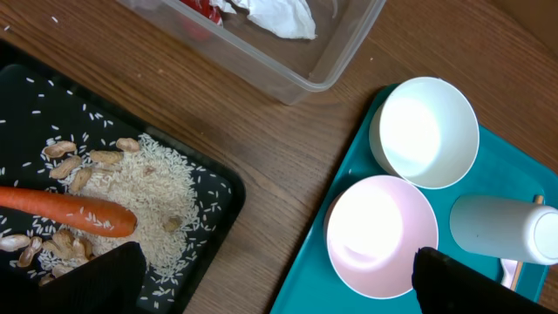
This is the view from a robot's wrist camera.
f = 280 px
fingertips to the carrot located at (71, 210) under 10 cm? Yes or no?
No.
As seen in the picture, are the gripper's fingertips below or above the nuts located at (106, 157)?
Below.
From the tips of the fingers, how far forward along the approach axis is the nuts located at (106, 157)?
17.5 cm.
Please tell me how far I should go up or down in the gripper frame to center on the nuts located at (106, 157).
Down by 4.8 cm.
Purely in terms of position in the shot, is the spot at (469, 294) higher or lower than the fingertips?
Lower.
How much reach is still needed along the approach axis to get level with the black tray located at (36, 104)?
19.3 cm.
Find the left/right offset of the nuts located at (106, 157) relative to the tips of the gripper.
Left by 16.8 cm.
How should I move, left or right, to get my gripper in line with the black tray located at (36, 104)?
Left.
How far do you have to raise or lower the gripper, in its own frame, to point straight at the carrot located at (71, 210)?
Down by 8.0 cm.
